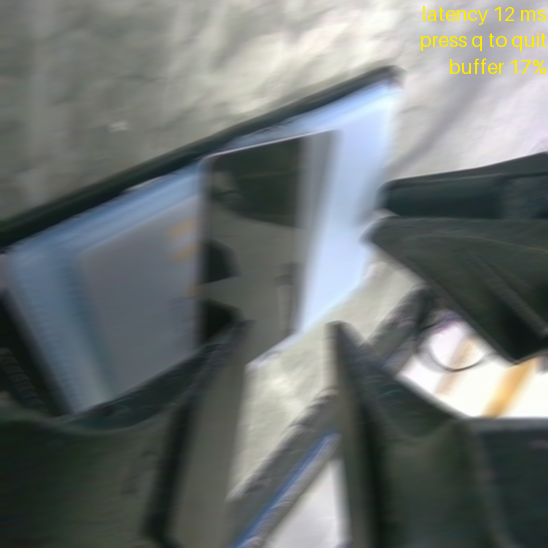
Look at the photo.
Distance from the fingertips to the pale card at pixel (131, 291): 6 centimeters.
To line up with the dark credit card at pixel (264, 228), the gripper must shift left.
